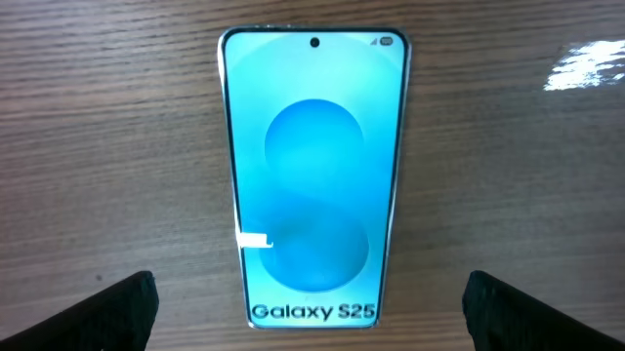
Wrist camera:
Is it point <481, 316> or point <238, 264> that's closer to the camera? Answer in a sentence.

That's point <481, 316>.

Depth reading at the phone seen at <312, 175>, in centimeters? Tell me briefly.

Approximately 14.2 centimetres.

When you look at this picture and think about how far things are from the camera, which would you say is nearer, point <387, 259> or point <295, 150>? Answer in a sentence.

Point <295, 150> is nearer the lens.

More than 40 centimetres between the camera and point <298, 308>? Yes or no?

no

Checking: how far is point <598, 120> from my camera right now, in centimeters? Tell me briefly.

Maybe 13.7 centimetres.

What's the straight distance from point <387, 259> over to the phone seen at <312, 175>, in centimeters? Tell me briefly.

approx 6.0 centimetres

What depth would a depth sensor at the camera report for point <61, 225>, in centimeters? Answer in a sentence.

I'd say 14.9 centimetres.

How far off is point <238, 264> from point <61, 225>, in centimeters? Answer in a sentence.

I'd say 8.6 centimetres.

